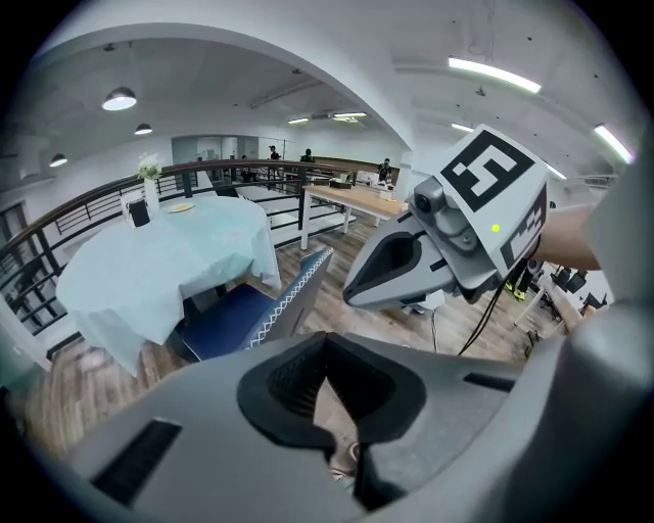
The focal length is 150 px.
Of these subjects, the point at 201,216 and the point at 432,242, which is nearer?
the point at 432,242

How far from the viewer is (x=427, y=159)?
422.9 cm

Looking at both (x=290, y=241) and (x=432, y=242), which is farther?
(x=290, y=241)

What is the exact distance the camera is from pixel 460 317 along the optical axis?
1206 mm

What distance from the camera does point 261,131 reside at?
4549 mm

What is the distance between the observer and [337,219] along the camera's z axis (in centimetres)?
283.0

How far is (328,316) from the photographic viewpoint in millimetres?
1134

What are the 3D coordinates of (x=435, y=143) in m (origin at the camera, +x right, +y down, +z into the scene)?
(3.747, -3.942, 3.783)

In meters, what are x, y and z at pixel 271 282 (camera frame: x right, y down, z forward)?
(-0.315, 0.133, 0.876)

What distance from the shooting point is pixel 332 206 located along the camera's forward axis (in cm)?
344.1

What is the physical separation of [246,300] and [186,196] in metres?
1.023

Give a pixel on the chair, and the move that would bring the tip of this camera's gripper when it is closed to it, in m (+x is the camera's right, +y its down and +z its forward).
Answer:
(245,313), offset (-0.342, 0.172, 0.482)

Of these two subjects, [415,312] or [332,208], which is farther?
[332,208]

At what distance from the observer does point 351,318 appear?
1.142m

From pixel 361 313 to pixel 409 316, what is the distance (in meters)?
0.447

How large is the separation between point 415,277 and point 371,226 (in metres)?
3.161

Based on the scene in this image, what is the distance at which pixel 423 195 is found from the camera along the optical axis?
10.6 cm

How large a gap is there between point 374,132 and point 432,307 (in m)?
6.216
